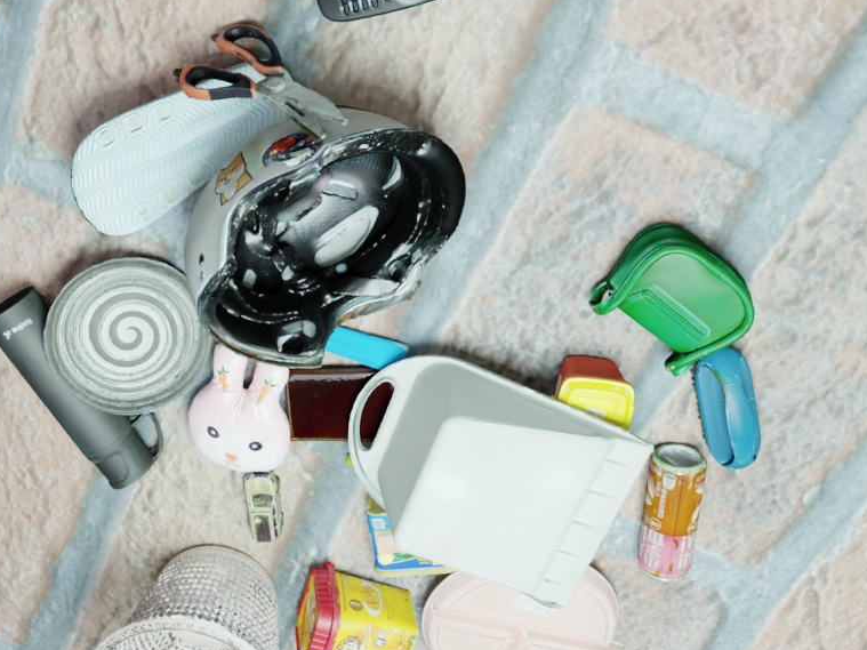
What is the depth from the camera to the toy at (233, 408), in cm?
115.3
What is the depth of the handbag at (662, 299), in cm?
102.8
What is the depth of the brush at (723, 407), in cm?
106.8
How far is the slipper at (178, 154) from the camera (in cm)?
102.6
